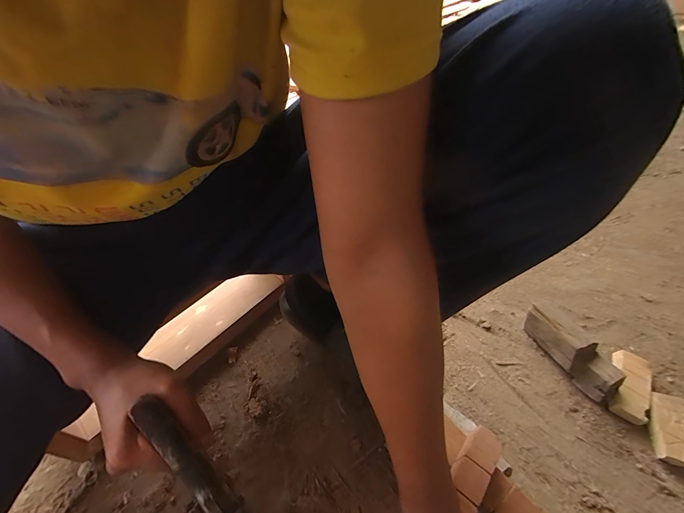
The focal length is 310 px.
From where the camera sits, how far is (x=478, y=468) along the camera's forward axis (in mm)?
332

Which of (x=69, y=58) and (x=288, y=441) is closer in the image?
(x=69, y=58)

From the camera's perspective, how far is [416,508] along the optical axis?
0.25m

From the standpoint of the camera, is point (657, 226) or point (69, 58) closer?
point (69, 58)

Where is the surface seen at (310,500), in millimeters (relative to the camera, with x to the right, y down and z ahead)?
(-42, 319, 410)

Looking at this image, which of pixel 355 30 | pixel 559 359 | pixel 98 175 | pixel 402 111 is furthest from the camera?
pixel 559 359

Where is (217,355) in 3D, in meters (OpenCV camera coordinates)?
(-0.210, 0.166, 0.522)

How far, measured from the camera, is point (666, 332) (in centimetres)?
55.1

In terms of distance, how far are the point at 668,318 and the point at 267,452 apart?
72.2 cm

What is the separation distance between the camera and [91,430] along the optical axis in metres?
0.43

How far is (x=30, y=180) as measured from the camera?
0.592ft

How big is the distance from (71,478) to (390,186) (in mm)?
580

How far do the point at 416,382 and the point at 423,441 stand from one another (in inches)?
2.21

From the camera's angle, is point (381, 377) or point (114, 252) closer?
point (381, 377)

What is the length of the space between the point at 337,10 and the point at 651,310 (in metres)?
0.76

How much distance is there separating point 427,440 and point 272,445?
29.6 cm

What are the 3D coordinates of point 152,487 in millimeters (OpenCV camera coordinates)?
(-254, 307, 416)

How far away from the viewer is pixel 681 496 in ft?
1.33

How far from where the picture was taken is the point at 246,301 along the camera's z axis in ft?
1.89

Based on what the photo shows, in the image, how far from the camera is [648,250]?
67.9 cm

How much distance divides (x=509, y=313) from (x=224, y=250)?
50.9 cm

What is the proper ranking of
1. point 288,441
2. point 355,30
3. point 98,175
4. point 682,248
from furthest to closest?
point 682,248
point 288,441
point 98,175
point 355,30

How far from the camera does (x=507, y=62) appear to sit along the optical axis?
0.14 metres
